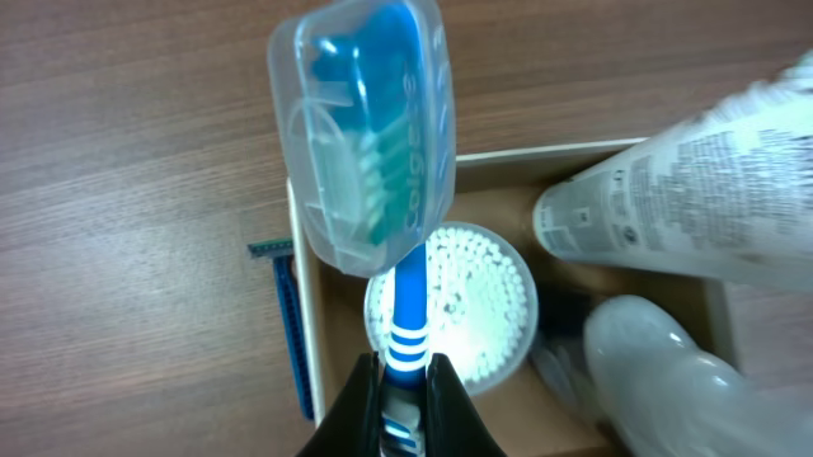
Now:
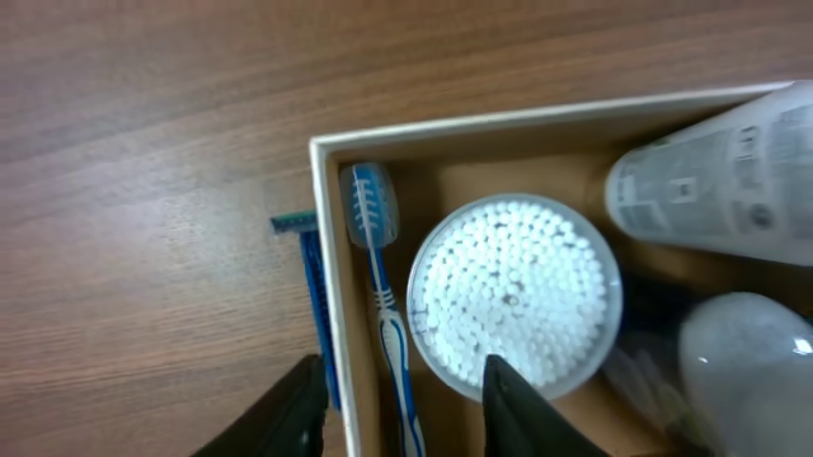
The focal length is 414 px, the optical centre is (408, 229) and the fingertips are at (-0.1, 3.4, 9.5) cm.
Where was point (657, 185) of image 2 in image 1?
[566, 214]
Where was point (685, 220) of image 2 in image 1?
[587, 240]
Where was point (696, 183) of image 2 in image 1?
[589, 211]
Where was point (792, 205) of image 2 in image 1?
[645, 226]
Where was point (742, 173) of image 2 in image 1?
[616, 203]
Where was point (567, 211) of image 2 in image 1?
[493, 235]
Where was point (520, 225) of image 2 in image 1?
[457, 247]
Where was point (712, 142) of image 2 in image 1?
[598, 181]
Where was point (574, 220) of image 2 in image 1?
[500, 242]
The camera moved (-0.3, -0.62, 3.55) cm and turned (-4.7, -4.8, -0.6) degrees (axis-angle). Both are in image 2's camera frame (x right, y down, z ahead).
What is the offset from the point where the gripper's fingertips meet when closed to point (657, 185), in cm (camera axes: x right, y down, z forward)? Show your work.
Match in image 1: (566, 214)
Lens distortion: small
Without the rotation = (566, 214) rotated by (4.7, 4.8, 0.6) degrees = (609, 181)
Shift in x = 609 - 657 = -48 px
Pixels from centre = 609 - 408 = 201 px
Depth = (focal length · move right - pixels from centre · move ahead) / shift = (414 · (-0.3) - 201 · 3.55) / (-48) = (-124.2 - 713.55) / (-48) = -837.75 / (-48) = 17.5 cm
Right of the camera = (x - centre x) · depth / focal length = (657 - 408) · 17.5 / 414 = 10.5 cm
Down from the camera = (y - centre y) · depth / focal length = (185 - 229) · 17.5 / 414 = -1.9 cm
From the fingertips = (right, down, depth) - fingertips = (10.5, -1.9, 17.5) - (-0.1, 3.4, 9.5) = (10.6, -5.3, 8.0) cm
If I closed now, would that point be between the fingertips? no
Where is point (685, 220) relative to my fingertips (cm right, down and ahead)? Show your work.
Match in image 1: (587, 240)
Lens distortion: small
Without the rotation = (587, 240) rotated by (4.7, 4.8, 0.6) degrees = (630, 208)
Shift in x = 630 - 685 = -55 px
Pixels from centre = 630 - 408 = 222 px
Depth = (focal length · move right - pixels from centre · move ahead) / shift = (414 · (-0.3) - 222 · 3.55) / (-55) = (-124.2 - 788.1) / (-55) = -912.3 / (-55) = 16.6 cm
Right of the camera = (x - centre x) · depth / focal length = (685 - 408) · 16.6 / 414 = 11.1 cm
Down from the camera = (y - centre y) · depth / focal length = (220 - 229) · 16.6 / 414 = -0.4 cm
From the fingertips = (right, down, depth) - fingertips = (11.1, -0.4, 16.6) - (-0.1, 3.4, 9.5) = (11.2, -3.8, 7.1) cm
If I closed now, would that point be between the fingertips? no
